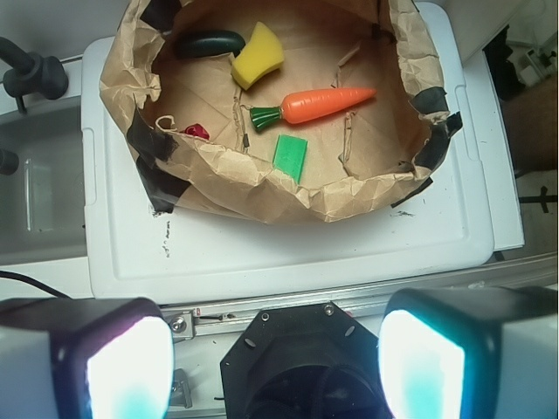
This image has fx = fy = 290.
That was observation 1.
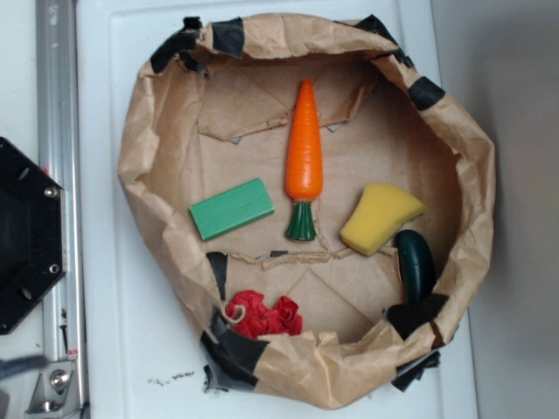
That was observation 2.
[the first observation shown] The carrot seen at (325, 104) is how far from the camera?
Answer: The camera depth at the carrot seen at (325, 104) is 27.8 centimetres.
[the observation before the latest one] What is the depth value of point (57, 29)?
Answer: Point (57, 29) is at a depth of 28.6 centimetres.
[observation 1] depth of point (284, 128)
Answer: Point (284, 128) is at a depth of 29.2 centimetres.
